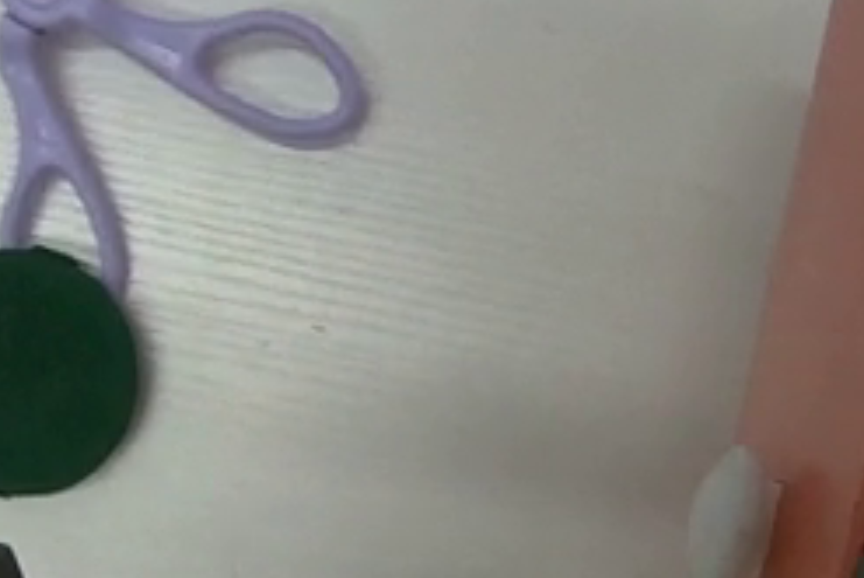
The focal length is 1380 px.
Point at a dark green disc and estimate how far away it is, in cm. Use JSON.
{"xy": [12, 369], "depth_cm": 28.6}
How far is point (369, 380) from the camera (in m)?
0.295
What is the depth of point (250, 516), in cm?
29.5
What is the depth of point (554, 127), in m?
0.296
